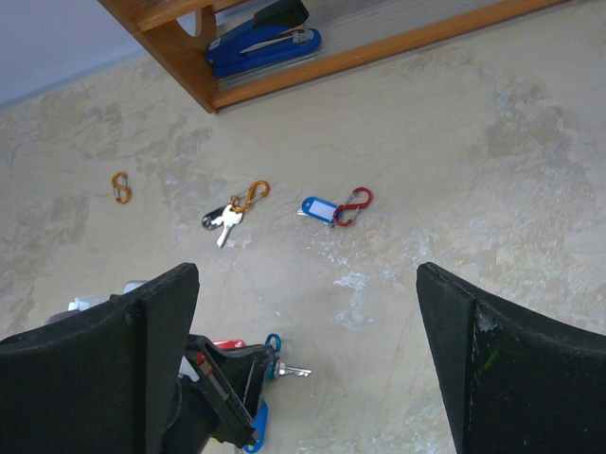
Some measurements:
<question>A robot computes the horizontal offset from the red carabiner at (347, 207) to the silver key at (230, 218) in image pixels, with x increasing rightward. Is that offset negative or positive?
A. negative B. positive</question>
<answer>A</answer>
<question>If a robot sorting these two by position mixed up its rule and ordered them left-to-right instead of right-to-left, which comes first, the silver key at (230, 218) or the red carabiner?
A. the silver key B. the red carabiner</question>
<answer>A</answer>
